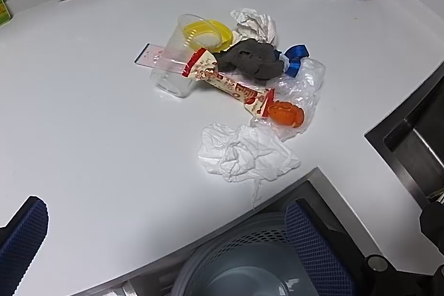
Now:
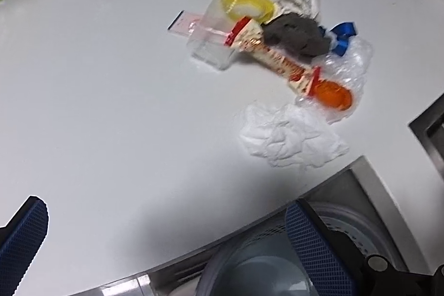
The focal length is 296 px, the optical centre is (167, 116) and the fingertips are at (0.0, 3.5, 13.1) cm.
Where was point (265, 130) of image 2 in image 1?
[220, 150]
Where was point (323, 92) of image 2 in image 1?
[275, 112]
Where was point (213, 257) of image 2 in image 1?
[183, 267]
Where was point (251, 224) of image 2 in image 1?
[211, 233]
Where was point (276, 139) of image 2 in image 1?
[228, 158]
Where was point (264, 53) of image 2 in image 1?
[219, 80]
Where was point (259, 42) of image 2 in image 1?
[213, 71]
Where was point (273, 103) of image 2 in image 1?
[228, 126]
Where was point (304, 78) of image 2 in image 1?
[258, 101]
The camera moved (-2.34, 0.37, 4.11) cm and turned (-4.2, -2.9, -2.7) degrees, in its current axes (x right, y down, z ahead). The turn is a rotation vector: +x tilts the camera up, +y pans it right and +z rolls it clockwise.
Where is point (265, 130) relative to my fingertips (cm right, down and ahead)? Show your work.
Match in image 1: (220, 150)
Lens distortion: too large to triangulate
Estimated depth ≈ 29.5 cm
Right of the camera ≈ 10.1 cm
Down from the camera ≈ 1.4 cm
Offset = (right, down, depth) - fingertips = (10.1, 1.4, 29.5) - (0.0, 3.5, 13.1) = (10.1, -2.1, 16.4) cm
Would closing now pinch that exact spot? no
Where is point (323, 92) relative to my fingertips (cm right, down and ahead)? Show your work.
Match in image 1: (275, 112)
Lens distortion: too large to triangulate
Estimated depth ≈ 29.8 cm
Right of the camera ≈ 17.4 cm
Down from the camera ≈ -2.7 cm
Offset = (right, down, depth) - fingertips = (17.4, -2.7, 29.8) - (0.0, 3.5, 13.1) = (17.4, -6.2, 16.7) cm
Would closing now pinch that exact spot? no
